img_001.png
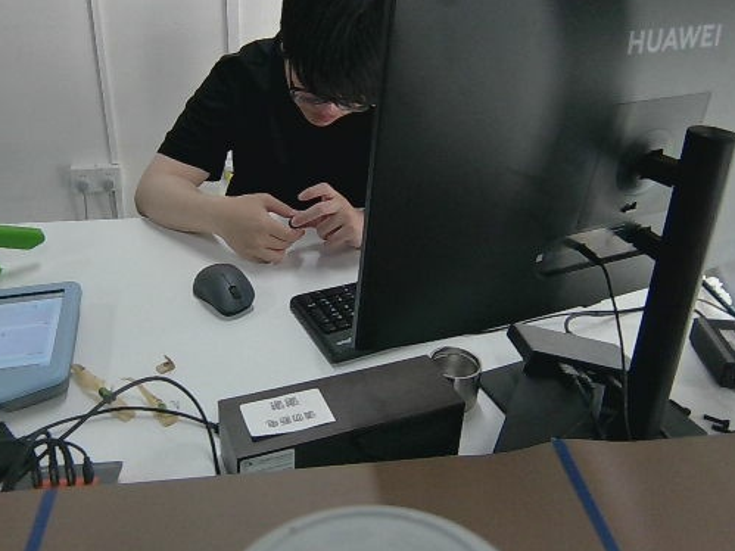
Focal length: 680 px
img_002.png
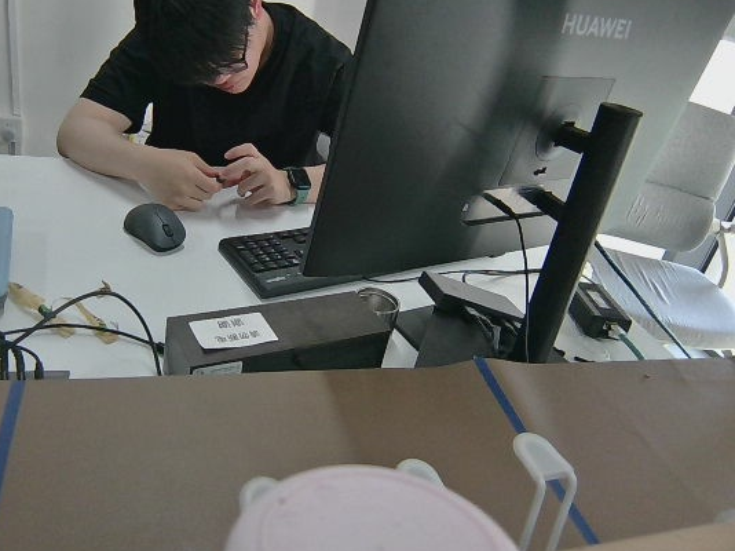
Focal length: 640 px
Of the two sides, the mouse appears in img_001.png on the left.
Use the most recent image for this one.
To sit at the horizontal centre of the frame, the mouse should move right.
